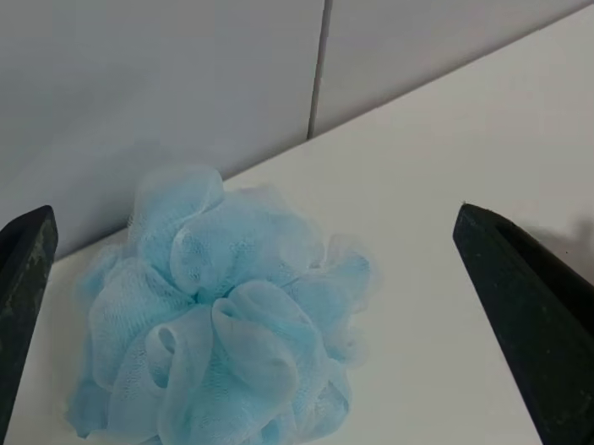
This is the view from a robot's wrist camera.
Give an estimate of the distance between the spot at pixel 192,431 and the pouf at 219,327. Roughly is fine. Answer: 4 centimetres
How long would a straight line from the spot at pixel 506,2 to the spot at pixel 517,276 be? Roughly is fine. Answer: 30 centimetres
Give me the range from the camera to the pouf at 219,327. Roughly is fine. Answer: 21 centimetres
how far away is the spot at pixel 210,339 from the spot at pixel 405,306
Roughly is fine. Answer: 15 centimetres
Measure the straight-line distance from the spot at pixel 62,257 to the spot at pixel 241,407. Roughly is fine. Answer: 18 centimetres
